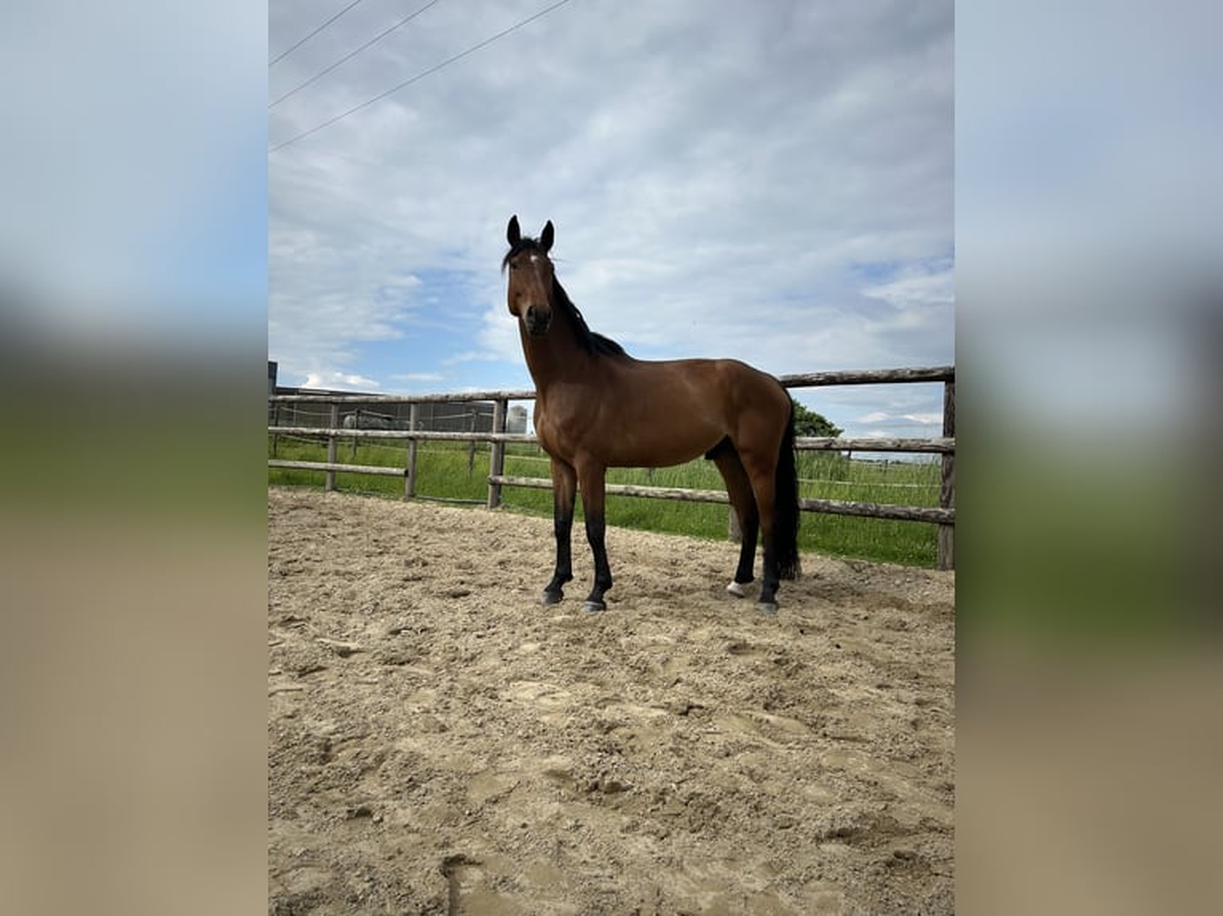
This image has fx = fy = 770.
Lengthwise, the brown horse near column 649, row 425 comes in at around 2.61 m.
